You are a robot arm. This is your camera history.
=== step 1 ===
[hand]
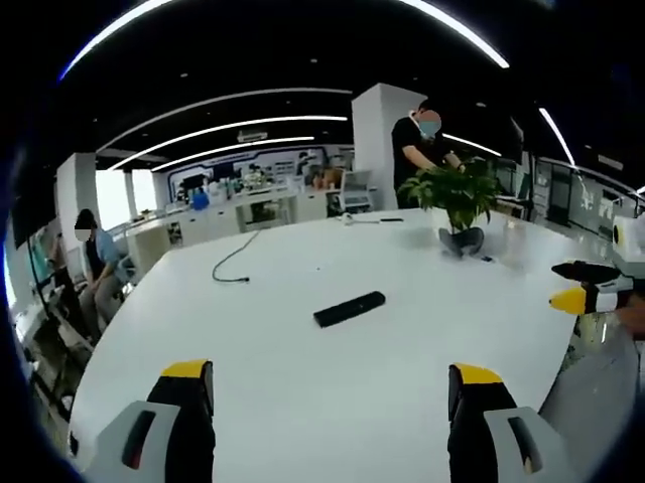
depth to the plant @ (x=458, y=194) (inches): 23.1
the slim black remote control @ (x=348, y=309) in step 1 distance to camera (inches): 16.0
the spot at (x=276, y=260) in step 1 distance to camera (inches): 26.6
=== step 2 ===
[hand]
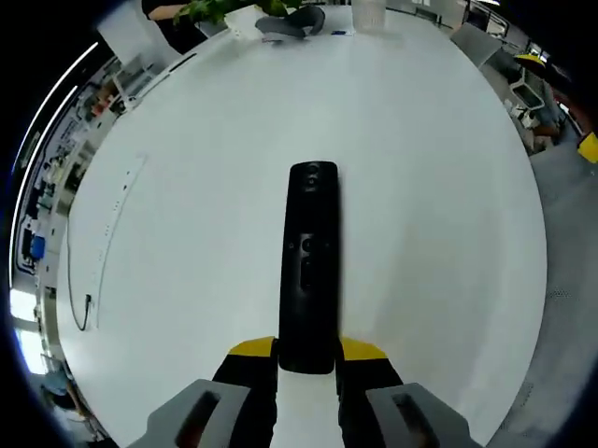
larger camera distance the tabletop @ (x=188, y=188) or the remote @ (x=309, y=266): tabletop
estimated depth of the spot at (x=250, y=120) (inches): 7.4
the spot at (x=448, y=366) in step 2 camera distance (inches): 4.1
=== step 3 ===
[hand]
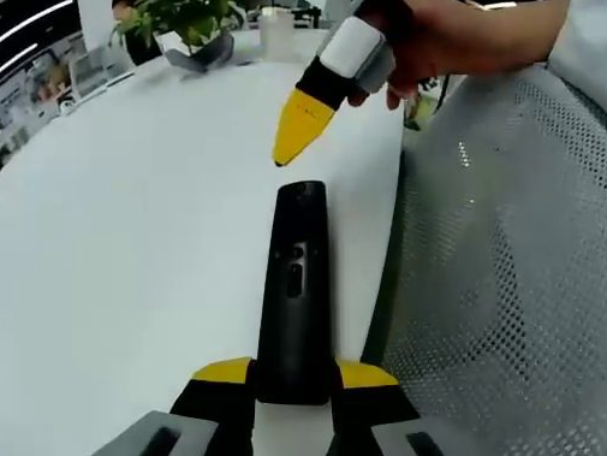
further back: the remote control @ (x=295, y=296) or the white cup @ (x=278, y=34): white cup
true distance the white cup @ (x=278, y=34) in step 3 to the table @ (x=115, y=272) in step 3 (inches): 22.2
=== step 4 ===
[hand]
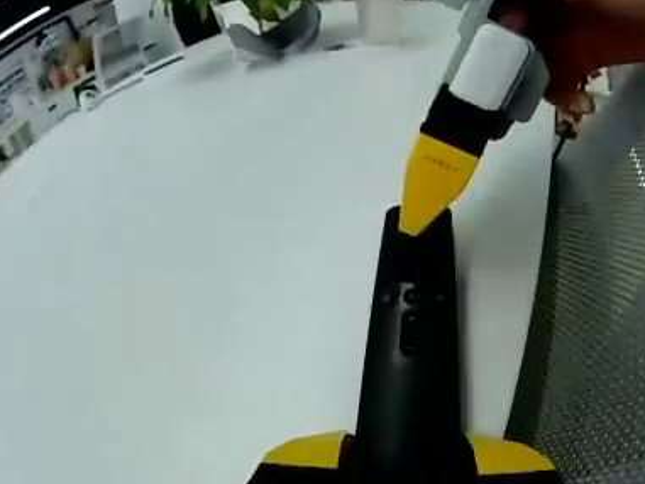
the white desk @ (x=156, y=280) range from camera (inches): 8.4
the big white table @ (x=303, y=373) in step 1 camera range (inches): 11.1
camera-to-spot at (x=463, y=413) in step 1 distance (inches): 2.1
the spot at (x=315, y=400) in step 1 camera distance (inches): 9.3
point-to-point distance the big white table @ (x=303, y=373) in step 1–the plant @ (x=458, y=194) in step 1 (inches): 26.3
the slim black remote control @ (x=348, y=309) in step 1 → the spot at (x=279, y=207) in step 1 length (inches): 130.6
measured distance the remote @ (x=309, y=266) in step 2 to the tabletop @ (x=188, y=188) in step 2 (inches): 6.2
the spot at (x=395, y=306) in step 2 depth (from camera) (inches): 4.9
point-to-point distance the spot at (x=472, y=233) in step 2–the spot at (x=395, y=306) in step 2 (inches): 3.8
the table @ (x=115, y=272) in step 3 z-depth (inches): 6.1
